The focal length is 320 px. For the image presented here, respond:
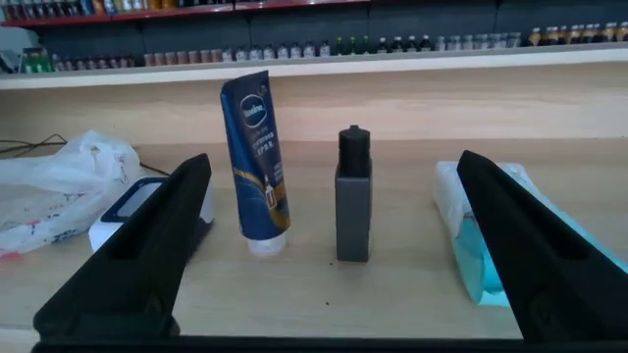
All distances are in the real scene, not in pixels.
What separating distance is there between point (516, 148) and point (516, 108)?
0.083 metres

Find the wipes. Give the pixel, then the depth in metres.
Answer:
[469,249], 0.335 metres

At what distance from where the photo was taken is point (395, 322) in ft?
1.062

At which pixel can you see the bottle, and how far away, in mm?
(354, 200), 339 mm

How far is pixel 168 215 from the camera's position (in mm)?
90

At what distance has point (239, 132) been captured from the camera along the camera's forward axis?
0.967 feet

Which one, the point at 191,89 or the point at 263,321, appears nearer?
the point at 263,321

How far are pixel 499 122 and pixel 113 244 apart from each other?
745 millimetres

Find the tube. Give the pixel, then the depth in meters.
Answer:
(257, 161), 0.316 meters

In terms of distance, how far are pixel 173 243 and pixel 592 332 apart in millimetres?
98

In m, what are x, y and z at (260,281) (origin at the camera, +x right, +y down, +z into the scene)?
(-0.064, 0.128, 0.384)

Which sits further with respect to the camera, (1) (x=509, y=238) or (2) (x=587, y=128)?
(2) (x=587, y=128)

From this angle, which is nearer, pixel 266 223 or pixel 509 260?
pixel 509 260

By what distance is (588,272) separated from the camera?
7.1 cm

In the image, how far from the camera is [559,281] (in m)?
0.071

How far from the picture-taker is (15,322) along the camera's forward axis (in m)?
0.334

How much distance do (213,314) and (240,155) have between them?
176 millimetres

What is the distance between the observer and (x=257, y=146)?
315 millimetres

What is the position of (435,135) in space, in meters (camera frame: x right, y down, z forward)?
(0.264, -0.087, 0.690)

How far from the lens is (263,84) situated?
318 mm
